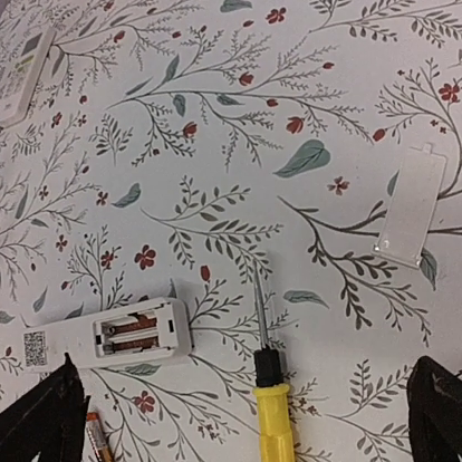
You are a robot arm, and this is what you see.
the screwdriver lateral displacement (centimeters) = 1.5 right
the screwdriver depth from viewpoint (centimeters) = 17.0
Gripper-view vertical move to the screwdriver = down
